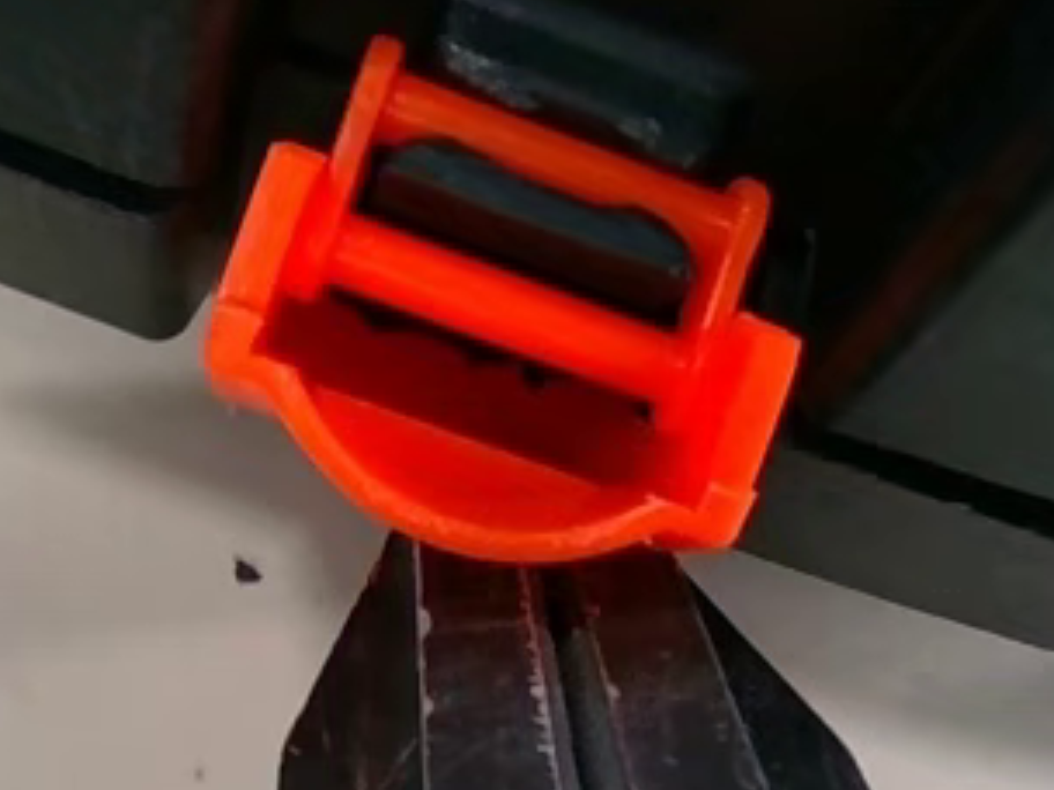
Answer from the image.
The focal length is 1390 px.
* **width of the orange latch:** 3 cm
* **measured depth of the orange latch:** 7 cm
